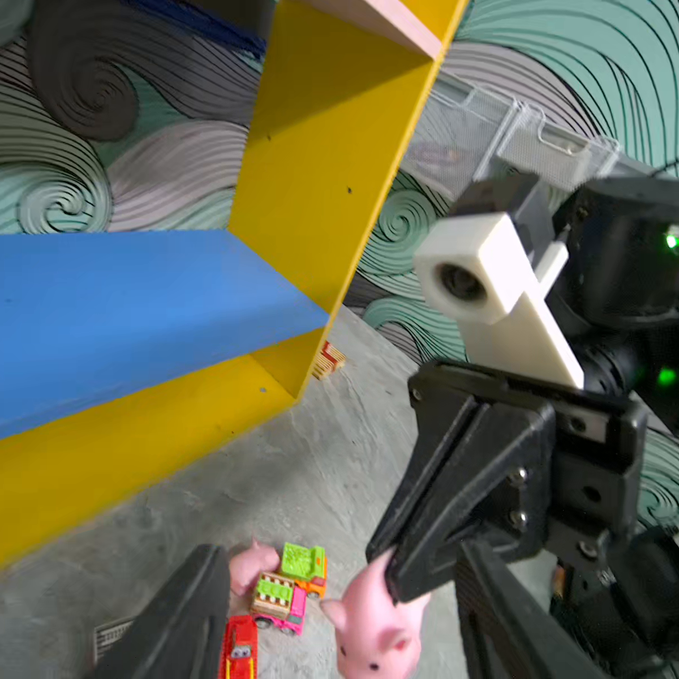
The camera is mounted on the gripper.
the pink pig near (375, 626) offset from fingertips along pointing direction (centimeters):
1.8
planar fingertip move to the pink pig near (375, 626) (centimeters; positive means right and up):
[1.3, -5.9]
